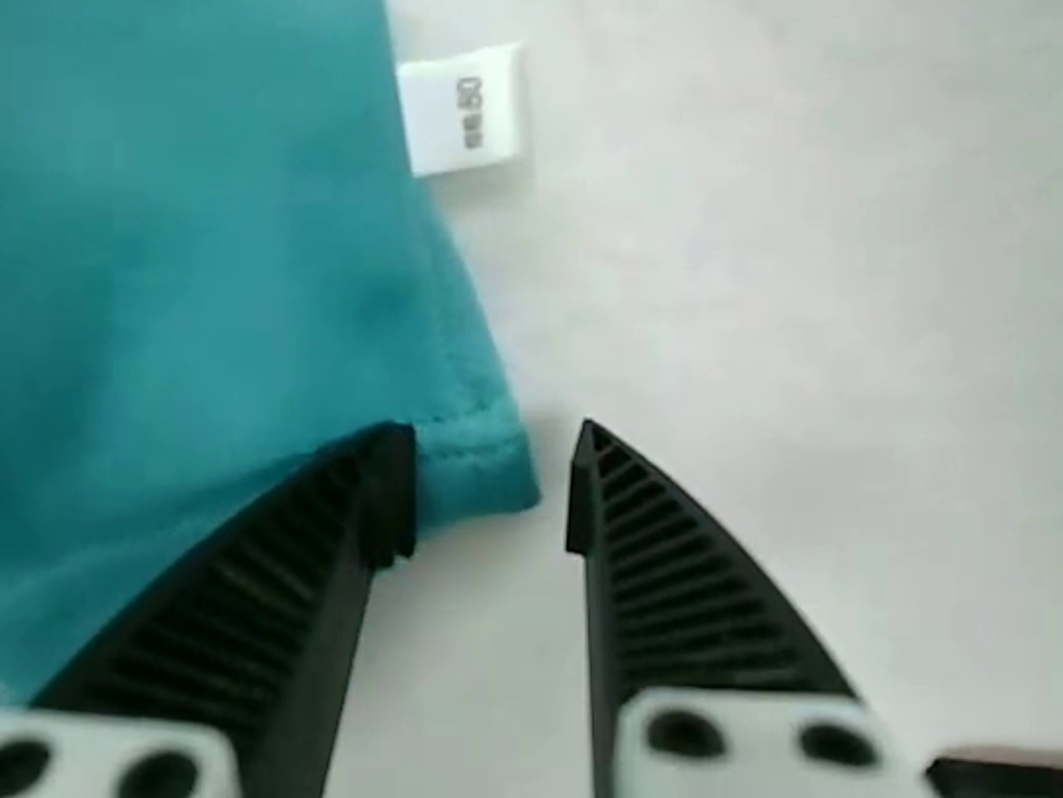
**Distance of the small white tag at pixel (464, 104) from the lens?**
11.5 centimeters

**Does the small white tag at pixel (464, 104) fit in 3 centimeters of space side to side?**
Yes

